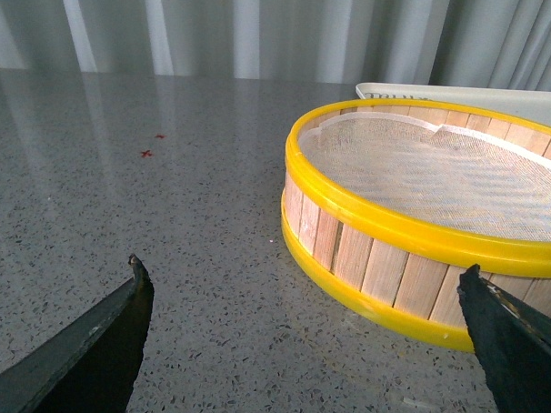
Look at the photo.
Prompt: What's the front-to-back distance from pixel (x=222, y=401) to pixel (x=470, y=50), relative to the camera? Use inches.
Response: Relative to pixel (x=222, y=401), pixel (x=470, y=50) is further back by 19.6 in.

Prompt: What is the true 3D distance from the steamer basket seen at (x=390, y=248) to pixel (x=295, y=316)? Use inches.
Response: The actual distance between the steamer basket seen at (x=390, y=248) and pixel (x=295, y=316) is close to 2.6 in.

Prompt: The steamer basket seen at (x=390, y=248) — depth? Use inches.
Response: The steamer basket seen at (x=390, y=248) sits 6.9 in from the camera.

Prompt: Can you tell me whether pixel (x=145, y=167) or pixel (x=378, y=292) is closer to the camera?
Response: Depth-wise, of pixel (x=145, y=167) and pixel (x=378, y=292), the nearer is pixel (x=378, y=292).

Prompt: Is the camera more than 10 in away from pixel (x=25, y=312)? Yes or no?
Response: no

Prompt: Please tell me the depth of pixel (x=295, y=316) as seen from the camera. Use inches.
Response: Measured from the camera, pixel (x=295, y=316) is 7.9 in away.

